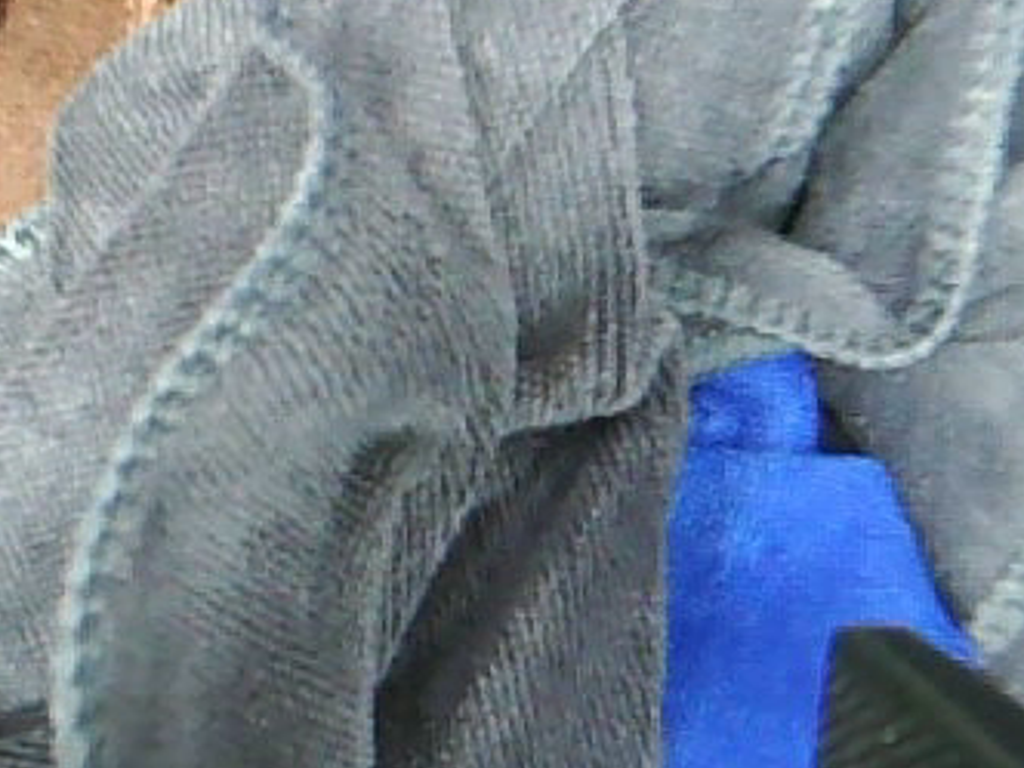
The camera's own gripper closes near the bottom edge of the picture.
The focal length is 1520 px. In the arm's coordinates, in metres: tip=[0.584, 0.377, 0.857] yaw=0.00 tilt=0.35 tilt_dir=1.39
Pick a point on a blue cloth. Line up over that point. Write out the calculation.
Blue cloth: pixel (791, 538)
Going straight down, the gripper lands at: (310, 673)
Offset right in the image ≈ 0.063 m
Offset up in the image ≈ 0.009 m
Image right, in the arm's axes = (cos(yaw), sin(yaw)) = (cos(0.00), sin(0.00)) = (1.000, 0.000)
Image up, in the arm's axes = (-sin(yaw), cos(yaw)) = (0.000, 1.000)
Move = offset right × image right + offset up × image up = 0.063 × (1.000, 0.000) + 0.009 × (0.000, 1.000) = (0.063, 0.009) m
Target = tip + move = (0.584, 0.377) + (0.063, 0.009) = (0.647, 0.386) m
Length of the move = √(0.063² + 0.009²) = 0.064 m
Lined up before moving (within 0.02 m)? 0.064 ≥ 0.02, so no
